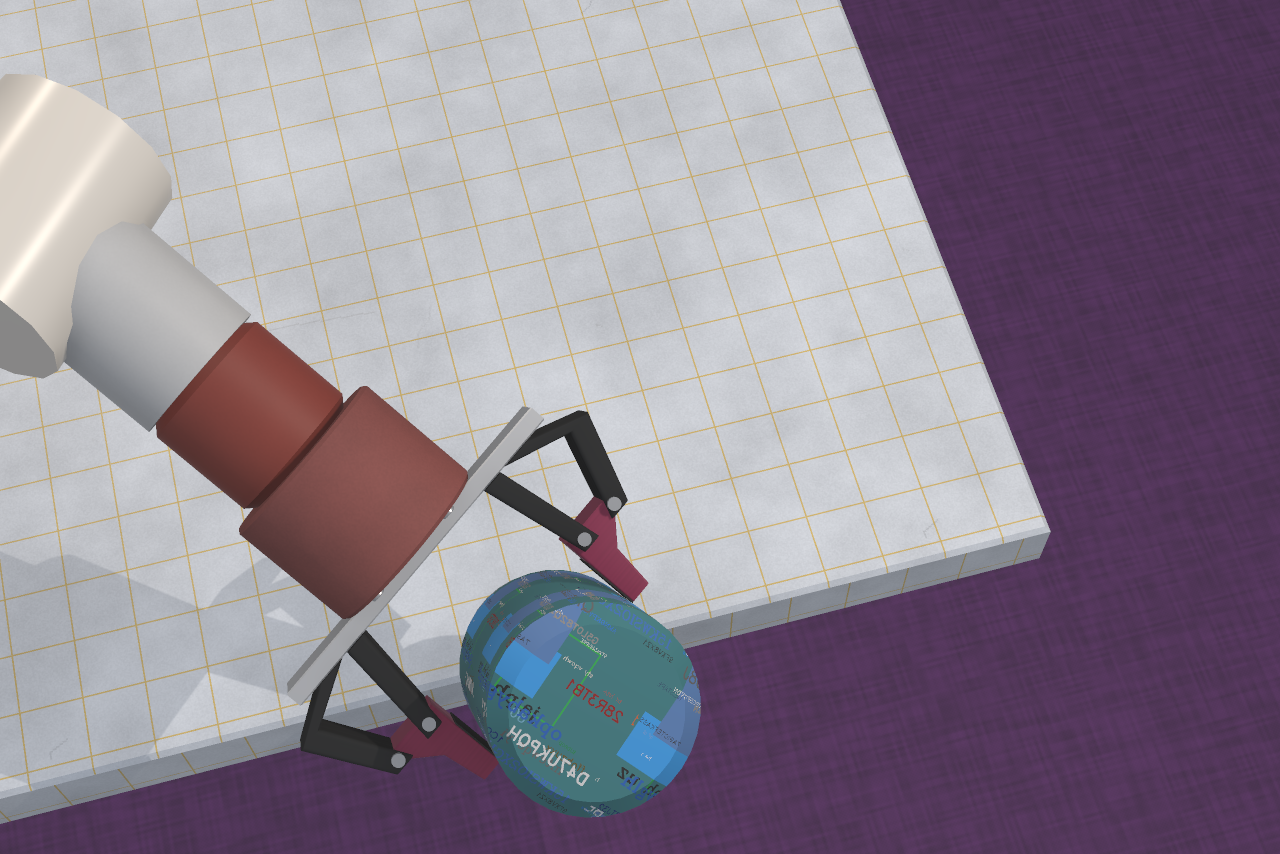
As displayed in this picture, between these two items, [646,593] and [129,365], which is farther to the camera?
[646,593]

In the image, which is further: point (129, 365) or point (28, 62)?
point (28, 62)

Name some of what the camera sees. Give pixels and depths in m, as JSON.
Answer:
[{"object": "jar", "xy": [579, 693], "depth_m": 0.602}]

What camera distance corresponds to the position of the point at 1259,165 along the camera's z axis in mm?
1686

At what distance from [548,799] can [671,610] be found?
0.172 m

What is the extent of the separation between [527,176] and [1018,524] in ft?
0.840

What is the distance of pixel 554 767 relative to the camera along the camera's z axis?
0.601m

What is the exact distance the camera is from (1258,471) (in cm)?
155.6

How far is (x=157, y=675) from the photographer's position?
0.756 metres

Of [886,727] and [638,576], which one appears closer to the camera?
[638,576]

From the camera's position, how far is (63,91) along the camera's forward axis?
0.609 meters

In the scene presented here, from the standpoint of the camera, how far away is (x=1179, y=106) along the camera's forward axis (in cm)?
171.5

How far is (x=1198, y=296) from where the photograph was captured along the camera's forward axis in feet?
5.343

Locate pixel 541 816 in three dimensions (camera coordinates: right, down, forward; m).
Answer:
(-0.071, 0.279, 1.436)

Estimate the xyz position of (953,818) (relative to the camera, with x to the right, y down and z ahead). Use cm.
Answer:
(22.4, 28.0, 143.3)

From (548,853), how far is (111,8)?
0.738 meters

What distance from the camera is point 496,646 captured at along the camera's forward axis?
0.621 metres

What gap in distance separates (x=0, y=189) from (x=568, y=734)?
0.768 feet
